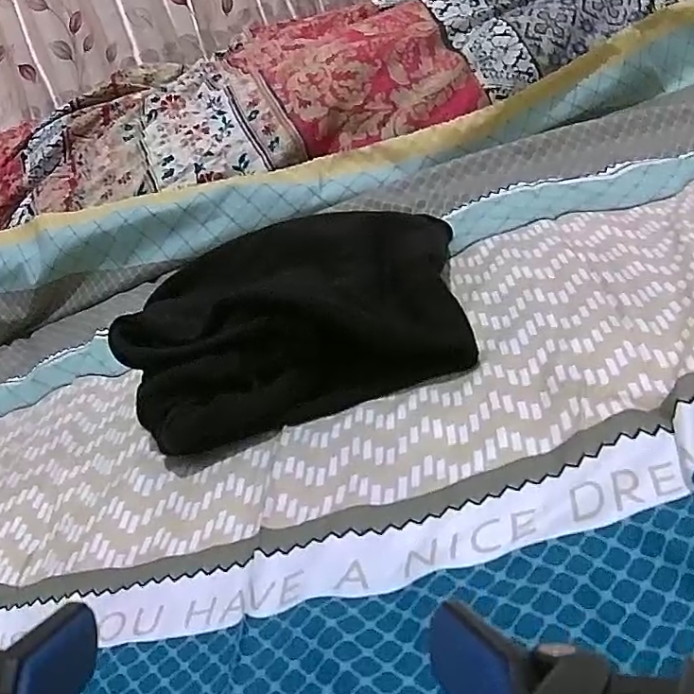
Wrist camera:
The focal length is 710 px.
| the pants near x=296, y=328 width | 0.212m |
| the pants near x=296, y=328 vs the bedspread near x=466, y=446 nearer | The bedspread |
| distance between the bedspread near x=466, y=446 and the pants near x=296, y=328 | 0.137m |
